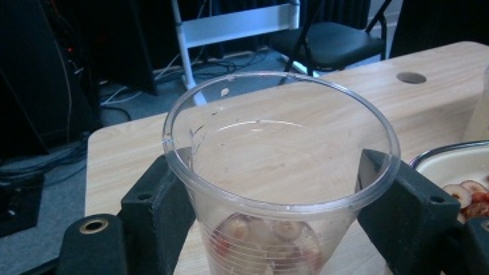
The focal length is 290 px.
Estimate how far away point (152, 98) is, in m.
1.853
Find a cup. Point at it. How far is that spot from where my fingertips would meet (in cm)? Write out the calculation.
Where the fingertips would meet: at (273, 179), depth ≈ 11.4 cm
Cup: at (269, 132), depth ≈ 12.9 cm
Forward = object depth - fingertip depth = 12.9 - 11.4 = 1.5 cm
Right of the fingertips ≈ 0.0 cm
Down from the fingertips ≈ -2.0 cm
Distance = sqrt(forward^2 + right^2 + down^2) = sqrt(1.5^2 + 0.0^2 + (-2.0)^2) = 2.5 cm
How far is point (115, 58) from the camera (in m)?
1.639
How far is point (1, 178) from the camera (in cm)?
119.3
